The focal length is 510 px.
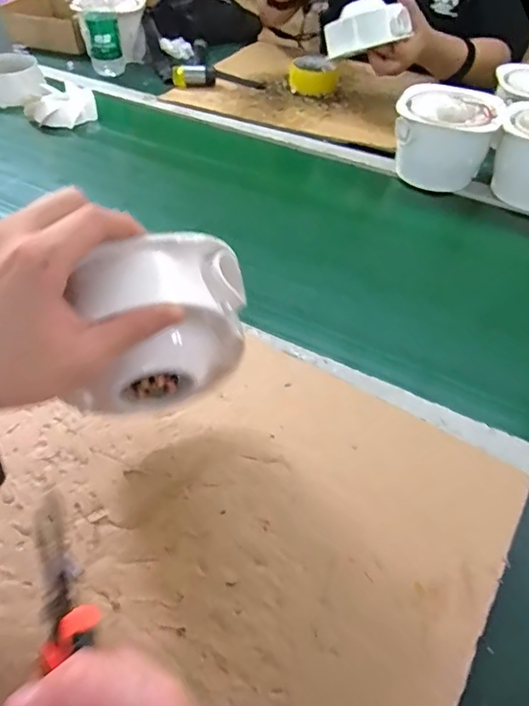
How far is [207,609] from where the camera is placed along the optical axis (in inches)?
13.10

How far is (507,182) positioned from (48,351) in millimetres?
668

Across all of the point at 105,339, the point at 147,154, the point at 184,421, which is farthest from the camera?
the point at 147,154

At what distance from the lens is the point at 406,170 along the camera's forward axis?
0.730 m

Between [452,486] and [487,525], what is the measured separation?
36mm

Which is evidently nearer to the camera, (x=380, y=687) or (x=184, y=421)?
(x=380, y=687)

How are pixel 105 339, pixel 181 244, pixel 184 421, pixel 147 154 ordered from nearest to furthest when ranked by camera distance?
pixel 105 339
pixel 181 244
pixel 184 421
pixel 147 154

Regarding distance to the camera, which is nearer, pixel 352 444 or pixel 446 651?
pixel 446 651

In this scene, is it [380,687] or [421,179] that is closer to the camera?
[380,687]

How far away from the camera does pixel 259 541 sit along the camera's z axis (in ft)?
1.189

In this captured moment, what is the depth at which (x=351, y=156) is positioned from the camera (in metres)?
0.801

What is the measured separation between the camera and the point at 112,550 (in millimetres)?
359

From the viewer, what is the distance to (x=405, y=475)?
400mm

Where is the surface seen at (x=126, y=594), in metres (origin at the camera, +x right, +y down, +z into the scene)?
(-0.092, 0.160, 0.340)

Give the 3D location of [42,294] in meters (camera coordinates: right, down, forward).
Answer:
(-0.111, -0.029, 0.256)

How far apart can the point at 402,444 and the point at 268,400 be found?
119 mm

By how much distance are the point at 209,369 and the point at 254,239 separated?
341 millimetres

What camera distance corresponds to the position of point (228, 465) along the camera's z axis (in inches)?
16.00

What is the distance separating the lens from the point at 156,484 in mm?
394

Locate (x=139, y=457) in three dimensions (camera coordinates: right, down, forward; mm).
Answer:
(-100, 83, 410)

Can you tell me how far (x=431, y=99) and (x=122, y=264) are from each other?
61.2 cm

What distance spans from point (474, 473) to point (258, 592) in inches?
7.58

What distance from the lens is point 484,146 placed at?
68.6 cm
